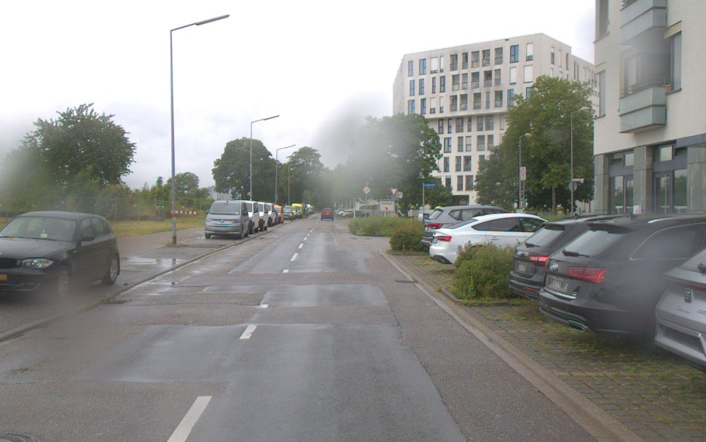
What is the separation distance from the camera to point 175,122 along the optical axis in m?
28.2

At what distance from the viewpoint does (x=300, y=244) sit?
93.1 feet

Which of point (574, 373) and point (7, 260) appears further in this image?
point (7, 260)

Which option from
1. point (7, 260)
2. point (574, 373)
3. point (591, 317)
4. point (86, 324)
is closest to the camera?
point (574, 373)

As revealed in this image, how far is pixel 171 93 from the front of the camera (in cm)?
2805

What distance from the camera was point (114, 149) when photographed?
7844 cm

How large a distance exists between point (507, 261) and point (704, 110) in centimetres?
1032

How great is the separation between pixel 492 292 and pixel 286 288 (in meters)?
3.88

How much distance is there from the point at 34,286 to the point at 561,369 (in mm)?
8418

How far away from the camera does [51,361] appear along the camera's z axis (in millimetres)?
7210

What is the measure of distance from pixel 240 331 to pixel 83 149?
2956 inches

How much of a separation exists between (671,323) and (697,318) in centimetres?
60

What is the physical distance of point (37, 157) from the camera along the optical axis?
78.8m

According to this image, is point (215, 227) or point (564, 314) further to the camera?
point (215, 227)

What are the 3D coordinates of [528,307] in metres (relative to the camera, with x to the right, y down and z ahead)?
(2.79, 1.31, 11.28)

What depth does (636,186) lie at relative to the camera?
23484 mm

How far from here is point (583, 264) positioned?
7.59 m

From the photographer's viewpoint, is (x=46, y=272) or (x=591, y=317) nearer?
(x=591, y=317)

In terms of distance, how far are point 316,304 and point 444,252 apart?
6.57 m

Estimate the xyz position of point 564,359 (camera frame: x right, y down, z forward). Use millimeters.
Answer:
(2194, 1363, 7394)

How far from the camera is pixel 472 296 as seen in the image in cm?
1230

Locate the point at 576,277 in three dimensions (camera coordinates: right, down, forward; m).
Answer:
(2.46, 0.59, 7.83)

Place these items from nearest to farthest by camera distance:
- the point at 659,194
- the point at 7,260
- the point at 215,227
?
the point at 7,260 → the point at 659,194 → the point at 215,227
